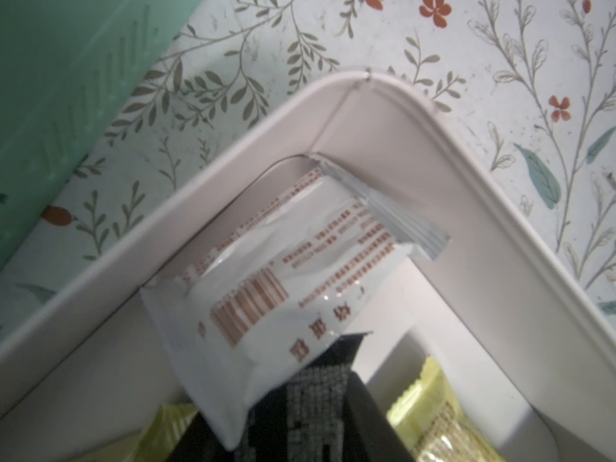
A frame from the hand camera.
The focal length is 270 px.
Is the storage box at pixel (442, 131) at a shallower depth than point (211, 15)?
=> yes
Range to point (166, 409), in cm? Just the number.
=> 8.6
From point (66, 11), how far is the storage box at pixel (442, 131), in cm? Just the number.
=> 9.0
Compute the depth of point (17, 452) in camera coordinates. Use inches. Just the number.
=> 3.1
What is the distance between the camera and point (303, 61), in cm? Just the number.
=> 11.4
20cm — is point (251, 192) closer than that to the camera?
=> yes
